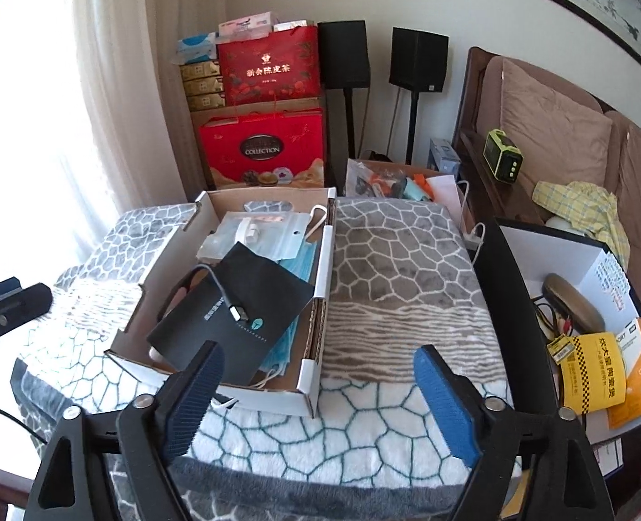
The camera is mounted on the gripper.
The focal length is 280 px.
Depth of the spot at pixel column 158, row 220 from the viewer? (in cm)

It's 41 cm away.

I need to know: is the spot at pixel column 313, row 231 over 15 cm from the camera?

Yes

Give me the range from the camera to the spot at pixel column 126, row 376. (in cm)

Maybe 22 cm.

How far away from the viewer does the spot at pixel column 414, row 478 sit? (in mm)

About 165 mm from the camera.

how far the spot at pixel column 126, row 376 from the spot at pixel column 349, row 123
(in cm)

My estimate is 108 cm.

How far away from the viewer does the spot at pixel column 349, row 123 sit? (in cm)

The camera is 101 cm from the spot at pixel column 349, row 123.

